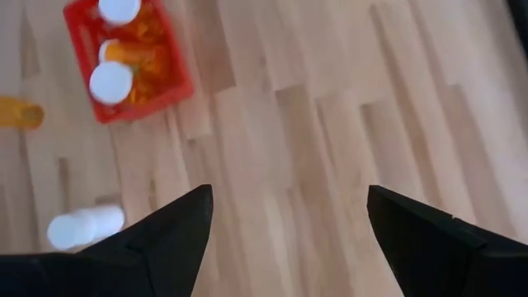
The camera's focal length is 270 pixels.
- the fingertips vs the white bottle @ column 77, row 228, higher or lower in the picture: higher
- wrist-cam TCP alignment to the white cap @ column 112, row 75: 7.0 in to the left, 1.2 in up
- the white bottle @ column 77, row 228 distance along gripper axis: 5.3 in
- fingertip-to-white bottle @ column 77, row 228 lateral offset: 8.3 in to the left
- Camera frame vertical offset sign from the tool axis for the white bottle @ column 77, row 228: down
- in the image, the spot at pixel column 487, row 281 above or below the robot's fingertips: below
